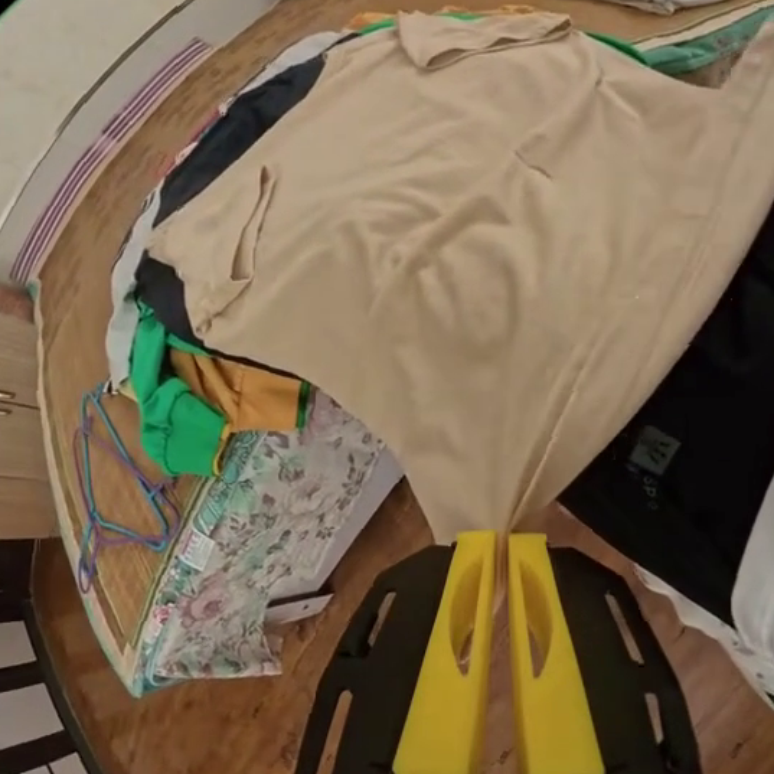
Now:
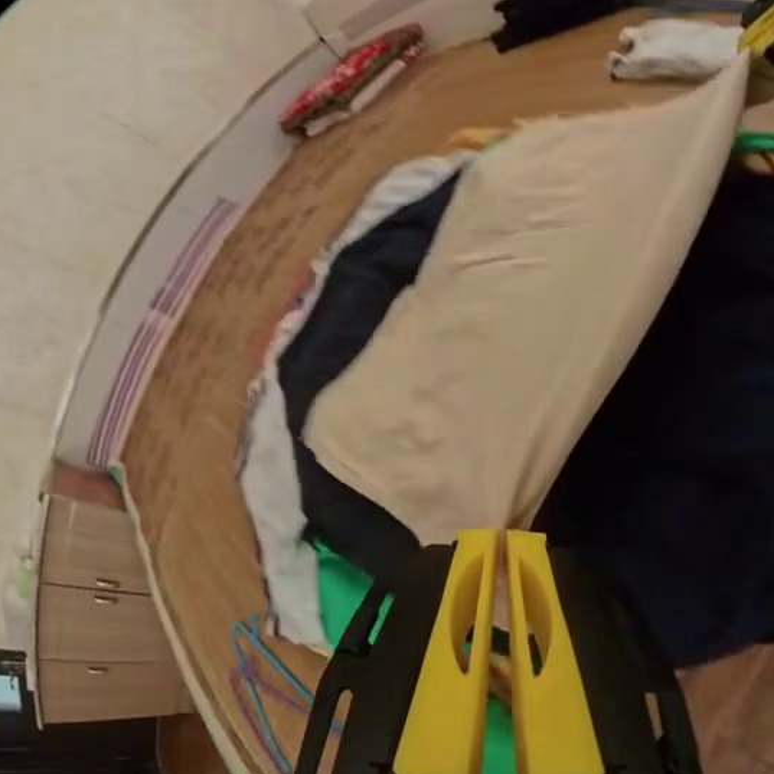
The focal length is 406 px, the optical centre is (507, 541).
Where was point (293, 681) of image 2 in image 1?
[112, 431]
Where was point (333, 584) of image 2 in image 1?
[139, 331]
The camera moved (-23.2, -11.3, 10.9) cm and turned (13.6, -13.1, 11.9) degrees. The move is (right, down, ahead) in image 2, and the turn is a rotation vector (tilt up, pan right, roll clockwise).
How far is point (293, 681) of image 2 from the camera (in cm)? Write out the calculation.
Match in image 1: (112, 431)
Lens distortion: too large to triangulate
Depth ≈ 44.0 cm
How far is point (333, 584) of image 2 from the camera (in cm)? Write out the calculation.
Match in image 1: (139, 331)
Lens distortion: too large to triangulate
Depth ≈ 36.5 cm
